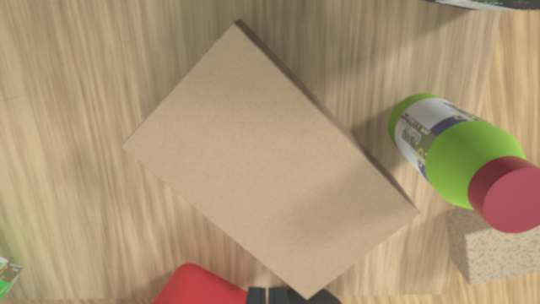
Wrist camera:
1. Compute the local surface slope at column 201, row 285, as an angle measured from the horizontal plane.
90°
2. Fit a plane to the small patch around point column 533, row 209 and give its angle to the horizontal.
0°
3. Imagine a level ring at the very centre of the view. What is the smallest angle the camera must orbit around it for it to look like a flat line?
69°
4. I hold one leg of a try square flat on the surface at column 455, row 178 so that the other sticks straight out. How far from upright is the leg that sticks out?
69°
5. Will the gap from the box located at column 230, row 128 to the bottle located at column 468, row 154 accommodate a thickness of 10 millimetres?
yes
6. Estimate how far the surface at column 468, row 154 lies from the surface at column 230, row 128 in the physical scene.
117 millimetres
